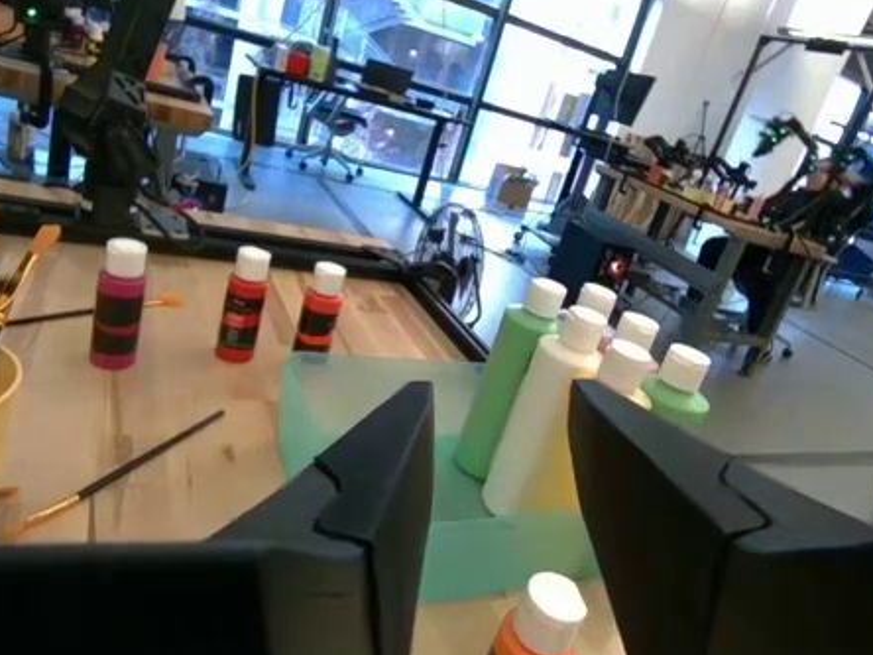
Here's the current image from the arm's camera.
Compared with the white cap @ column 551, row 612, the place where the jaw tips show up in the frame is higher.
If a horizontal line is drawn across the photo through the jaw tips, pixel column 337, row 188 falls above it.
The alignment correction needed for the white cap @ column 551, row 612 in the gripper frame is 29 millimetres to the right and 154 millimetres down.
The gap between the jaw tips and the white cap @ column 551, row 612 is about 188 millimetres.
